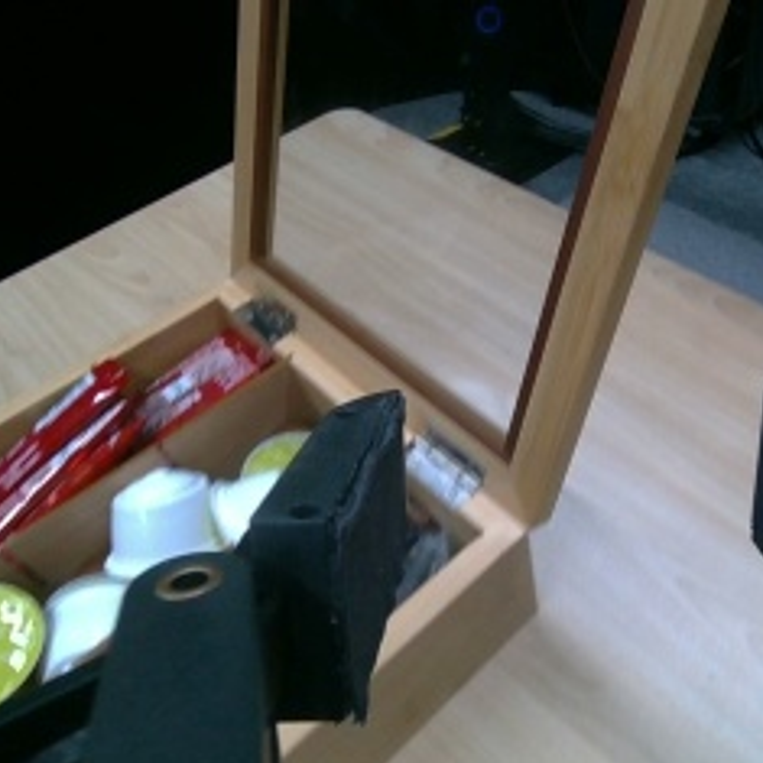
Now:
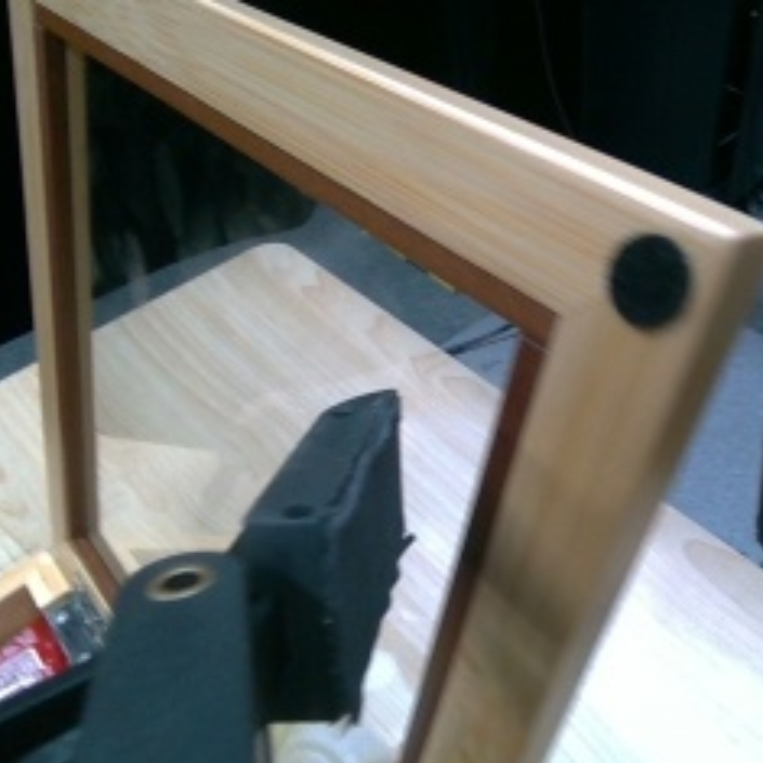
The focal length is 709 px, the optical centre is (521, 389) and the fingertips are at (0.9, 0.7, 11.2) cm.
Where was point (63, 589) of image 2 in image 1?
[246, 299]
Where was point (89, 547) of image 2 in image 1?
[267, 263]
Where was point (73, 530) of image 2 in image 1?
[253, 253]
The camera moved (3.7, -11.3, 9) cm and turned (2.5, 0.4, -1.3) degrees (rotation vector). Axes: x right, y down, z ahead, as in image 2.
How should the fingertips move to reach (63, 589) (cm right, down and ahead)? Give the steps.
Same point in image 1: (246, 299)
Lens distortion: small
Corrected for the turn = (246, 299) rotated by (-2.5, -0.4, 1.3) degrees = (243, 324)
Parallax in y = 324 − 589 = -265 px
Pixels from centre = 324 − 389 = -65 px
Depth = (focal length × move down − pixels from centre × move ahead) ÷ parallax = (709 × (-11.3) − (-65) × 9) ÷ (-265) = (-8011.7 − (-585)) ÷ (-265) = -7426.7 ÷ (-265) = 28.0 cm
Right of the camera ≈ -18.3 cm
Down from the camera ≈ 8.0 cm
Offset = (right, down, depth) − fingertips = (-18.3, 8.0, 28.0) − (0.9, 0.7, 11.2) = (-19.2, 7.3, 16.8) cm
Would closing now pinch that exact spot? no
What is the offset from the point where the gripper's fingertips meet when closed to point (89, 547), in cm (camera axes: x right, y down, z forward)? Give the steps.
Same point in image 1: (267, 263)
Lens distortion: small
Corrected for the turn = (267, 263) rotated by (-2.5, -0.4, 1.3) degrees = (266, 289)
Parallax in y = 289 − 547 = -258 px
Pixels from centre = 289 − 389 = -100 px
Depth = (focal length × move down − pixels from centre × move ahead) ÷ parallax = (709 × (-11.3) − (-100) × 9) ÷ (-258) = (-8011.7 − (-900)) ÷ (-258) = -7111.7 ÷ (-258) = 27.6 cm
Right of the camera ≈ -17.0 cm
Down from the camera ≈ 6.2 cm
Offset = (right, down, depth) − fingertips = (-17.0, 6.2, 27.6) − (0.9, 0.7, 11.2) = (-17.9, 5.5, 16.4) cm
Would closing now pinch that exact spot? no
